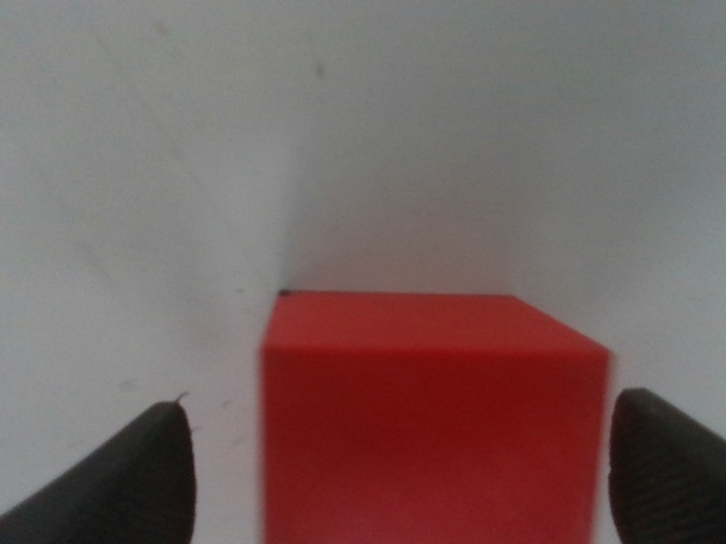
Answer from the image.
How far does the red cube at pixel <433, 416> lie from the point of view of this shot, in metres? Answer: About 0.109 m.
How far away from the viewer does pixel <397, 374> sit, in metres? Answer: About 0.107 m.
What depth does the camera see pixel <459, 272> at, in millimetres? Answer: About 147 mm.
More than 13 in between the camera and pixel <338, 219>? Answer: No.
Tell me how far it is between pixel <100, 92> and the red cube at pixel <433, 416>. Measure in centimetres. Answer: About 9.1 cm.
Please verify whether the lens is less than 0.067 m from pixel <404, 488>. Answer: No.
